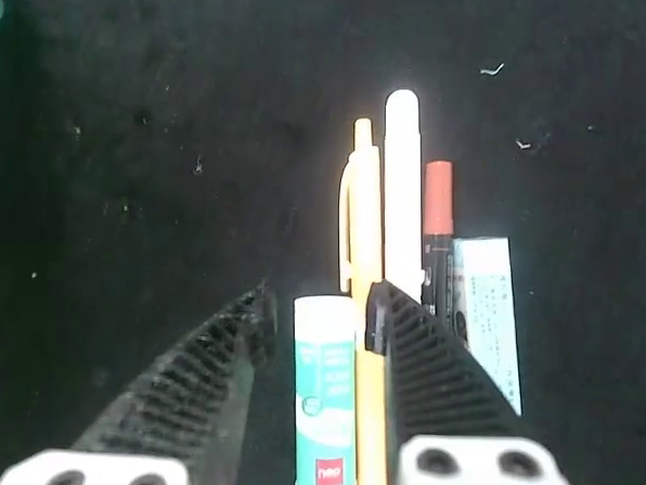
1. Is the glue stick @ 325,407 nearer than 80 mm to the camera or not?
no
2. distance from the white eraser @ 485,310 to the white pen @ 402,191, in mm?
50 mm
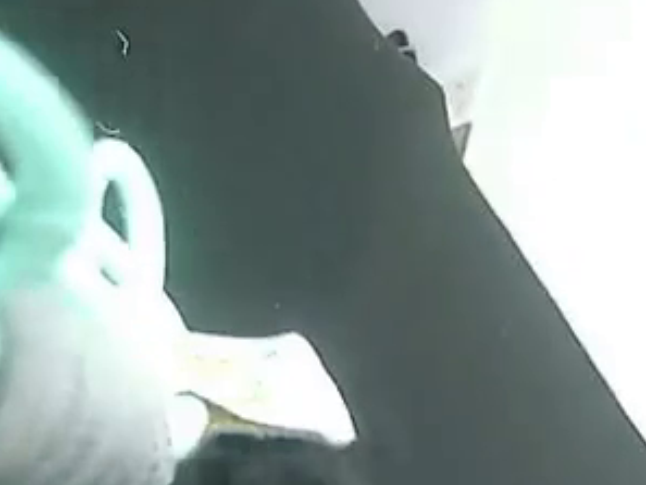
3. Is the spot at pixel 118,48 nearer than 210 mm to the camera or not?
no
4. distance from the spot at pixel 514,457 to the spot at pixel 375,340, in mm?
94 mm
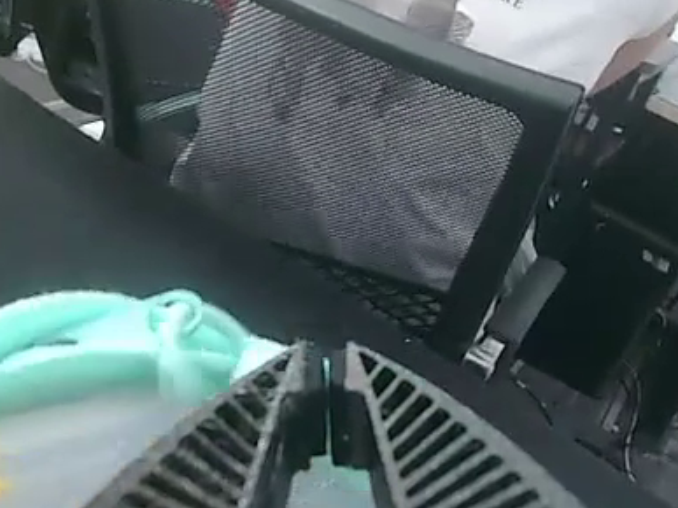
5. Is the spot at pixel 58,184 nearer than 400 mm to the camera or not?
no
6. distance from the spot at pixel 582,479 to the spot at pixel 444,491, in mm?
407 mm
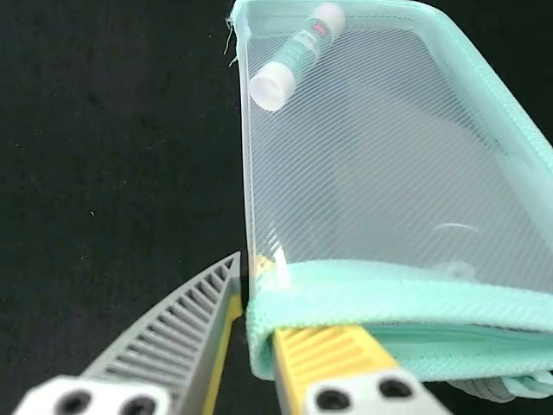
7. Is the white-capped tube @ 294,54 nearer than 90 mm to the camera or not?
no
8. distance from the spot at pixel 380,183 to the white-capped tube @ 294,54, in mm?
77 mm
